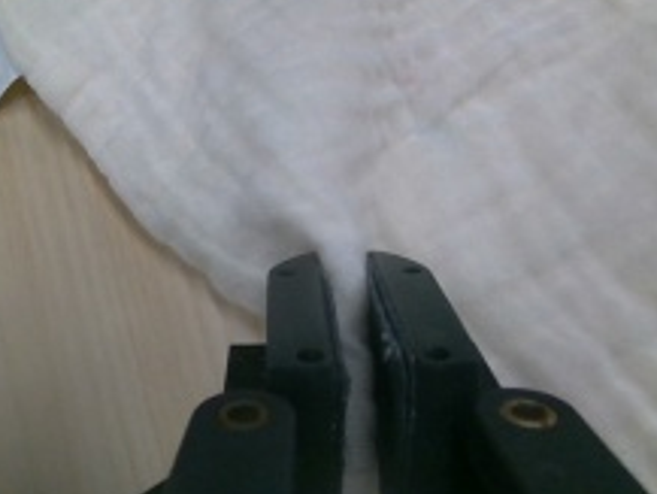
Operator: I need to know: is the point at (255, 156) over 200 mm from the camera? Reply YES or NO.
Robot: NO
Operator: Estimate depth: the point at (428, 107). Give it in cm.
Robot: 12.1 cm
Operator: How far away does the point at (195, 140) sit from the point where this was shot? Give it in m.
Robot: 0.115 m
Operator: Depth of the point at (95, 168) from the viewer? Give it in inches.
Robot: 5.2 in
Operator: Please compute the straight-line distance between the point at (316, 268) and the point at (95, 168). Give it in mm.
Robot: 63 mm
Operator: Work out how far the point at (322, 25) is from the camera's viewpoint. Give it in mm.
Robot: 128 mm
